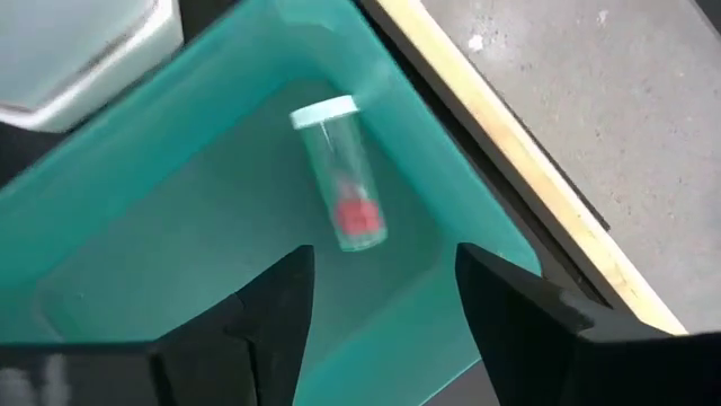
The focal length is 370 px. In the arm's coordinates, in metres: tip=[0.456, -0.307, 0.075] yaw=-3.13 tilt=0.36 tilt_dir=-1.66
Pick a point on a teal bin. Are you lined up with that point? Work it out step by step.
Teal bin: pixel (452, 147)
Where the gripper would land: (377, 243)
Gap right in the image ≈ 0.016 m
Gap up in the image ≈ 0.034 m
Image right, in the arm's axes = (cos(yaw), sin(yaw)) = (cos(-3.13), sin(-3.13)) = (-1.000, -0.012)
Image up, in the arm's axes = (-sin(yaw), cos(yaw)) = (0.012, -1.000)
Move = gap right × image right + gap up × image up = 0.016 × (-1.000, -0.012) + 0.034 × (0.012, -1.000) = (-0.016, -0.034) m
Target = tip + move = (0.456, -0.307) + (-0.016, -0.034) = (0.440, -0.341) m
Length of the move = √((-0.016)² + (-0.034)²) = 0.038 m
Lined up (within 0.02 m)? 0.038 ≥ 0.02, so no
